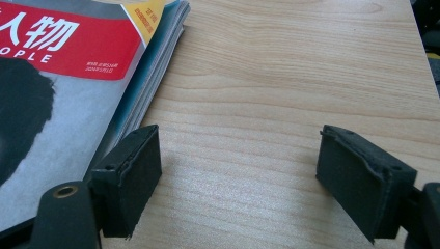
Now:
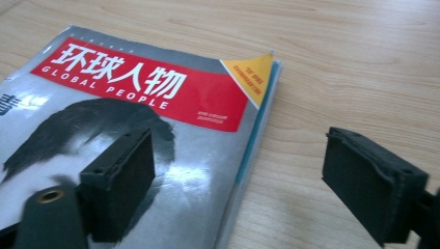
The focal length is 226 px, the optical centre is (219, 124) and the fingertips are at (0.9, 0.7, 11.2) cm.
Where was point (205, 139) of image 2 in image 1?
[91, 91]
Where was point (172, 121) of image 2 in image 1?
[54, 76]
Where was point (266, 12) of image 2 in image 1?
out of view
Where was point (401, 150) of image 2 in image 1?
[315, 88]
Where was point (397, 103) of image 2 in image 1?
[317, 41]
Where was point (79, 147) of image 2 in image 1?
out of view
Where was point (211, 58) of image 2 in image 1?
[110, 3]
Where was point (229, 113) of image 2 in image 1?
[121, 60]
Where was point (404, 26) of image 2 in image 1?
out of view
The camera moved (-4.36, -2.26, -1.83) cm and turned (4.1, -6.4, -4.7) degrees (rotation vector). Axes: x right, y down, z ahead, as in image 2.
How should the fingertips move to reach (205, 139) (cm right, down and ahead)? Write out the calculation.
Same point in image 1: (91, 91)
Lens distortion: small
With the camera's turn undone = (91, 91) rotated by (-4.1, 6.4, 4.7) degrees = (126, 100)
Parallax in x = 126 − 205 = -79 px
Pixels from centre = 126 − 219 = -93 px
Depth = (focal length × move right − pixels from centre × move ahead) / parallax = (226 × (-4.36) − (-93) × (-1.83)) / (-79) = (-985.36 − 170.19) / (-79) = -1155.55 / (-79) = 14.6 cm
Right of the camera = (x − centre x) × depth / focal length = (205 − 219) × 14.6 / 226 = -0.9 cm
Down from the camera = (y − centre y) × depth / focal length = (139 − 124) × 14.6 / 226 = 1.0 cm
Offset = (right, down, depth) − fingertips = (-0.9, 1.0, 14.6) − (0.9, 0.7, 11.2) = (-1.8, 0.3, 3.4) cm
Between the fingers? no
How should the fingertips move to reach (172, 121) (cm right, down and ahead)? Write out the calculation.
Same point in image 1: (54, 76)
Lens distortion: small
With the camera's turn undone = (54, 76) rotated by (-4.1, 6.4, 4.7) degrees = (95, 84)
Parallax in x = 95 − 172 = -77 px
Pixels from centre = 95 − 219 = -124 px
Depth = (focal length × move right − pixels from centre × move ahead) / parallax = (226 × (-4.36) − (-124) × (-1.83)) / (-77) = (-985.36 − 226.92) / (-77) = -1212.28 / (-77) = 15.7 cm
Right of the camera = (x − centre x) × depth / focal length = (172 − 219) × 15.7 / 226 = -3.3 cm
Down from the camera = (y − centre y) × depth / focal length = (121 − 124) × 15.7 / 226 = -0.2 cm
Offset = (right, down, depth) − fingertips = (-3.3, -0.2, 15.7) − (0.9, 0.7, 11.2) = (-4.2, -0.9, 4.5) cm
Between the fingers? no
